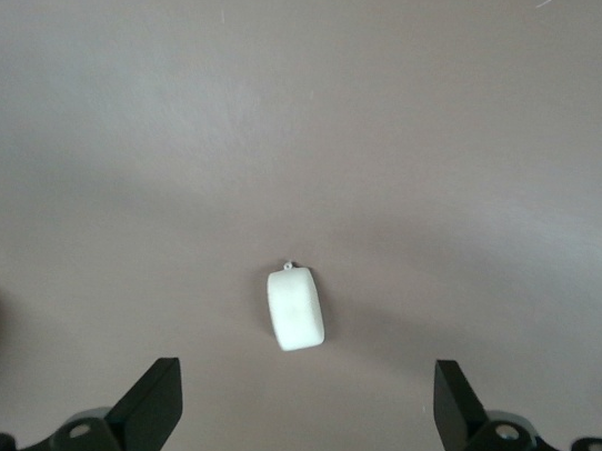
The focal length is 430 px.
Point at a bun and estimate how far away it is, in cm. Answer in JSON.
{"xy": [296, 307], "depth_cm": 33.5}
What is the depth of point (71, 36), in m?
0.334
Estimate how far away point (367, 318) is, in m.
0.367
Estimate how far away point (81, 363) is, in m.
0.364
